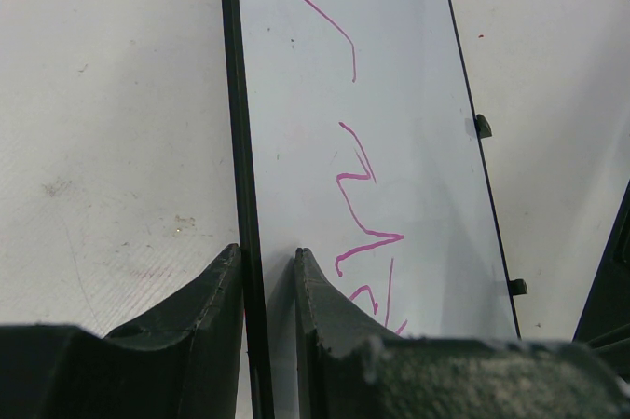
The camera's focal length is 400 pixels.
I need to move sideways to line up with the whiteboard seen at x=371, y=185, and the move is 49 mm right.
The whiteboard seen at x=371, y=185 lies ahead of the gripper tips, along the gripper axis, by 56 mm.
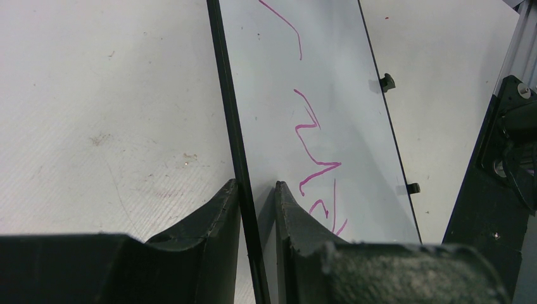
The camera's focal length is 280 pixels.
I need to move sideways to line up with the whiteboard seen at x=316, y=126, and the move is 41 mm right.
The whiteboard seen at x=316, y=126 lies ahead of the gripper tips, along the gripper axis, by 65 mm.
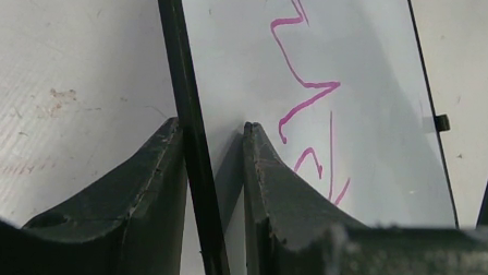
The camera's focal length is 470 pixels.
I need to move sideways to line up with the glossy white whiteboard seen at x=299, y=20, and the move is 33 mm right.
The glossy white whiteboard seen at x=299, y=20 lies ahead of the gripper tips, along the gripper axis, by 62 mm.
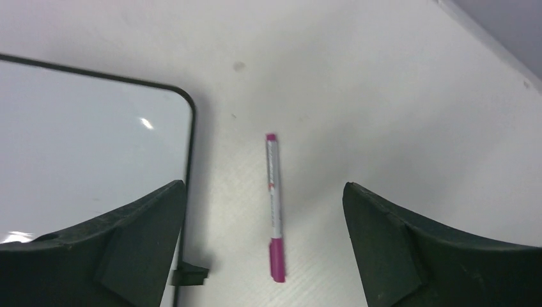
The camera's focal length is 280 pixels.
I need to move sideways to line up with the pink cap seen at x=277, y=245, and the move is 12 mm right.
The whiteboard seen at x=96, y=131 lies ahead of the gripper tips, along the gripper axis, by 78 mm.
